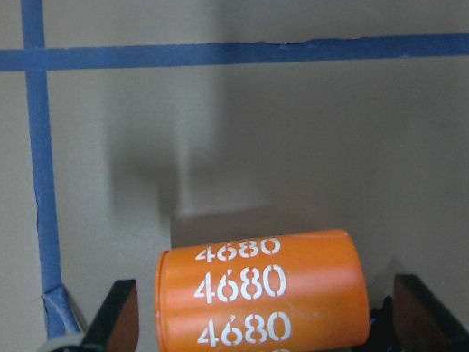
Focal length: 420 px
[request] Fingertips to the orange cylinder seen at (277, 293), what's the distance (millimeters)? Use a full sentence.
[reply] The distance from the fingertips to the orange cylinder seen at (277, 293) is 17 millimeters.
